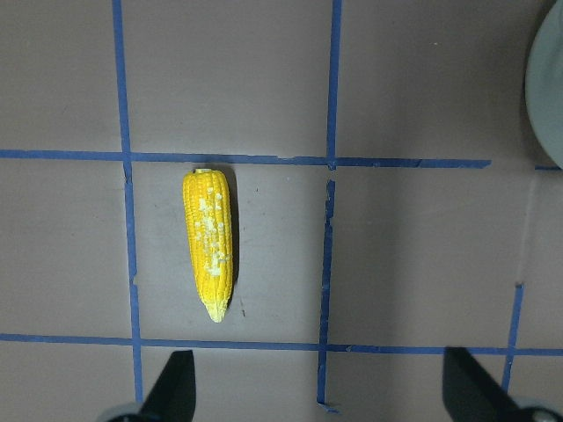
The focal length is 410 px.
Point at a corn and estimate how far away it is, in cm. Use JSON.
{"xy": [206, 189], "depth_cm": 43.6}
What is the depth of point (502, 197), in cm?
47.8
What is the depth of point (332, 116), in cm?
46.2
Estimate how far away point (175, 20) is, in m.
0.44
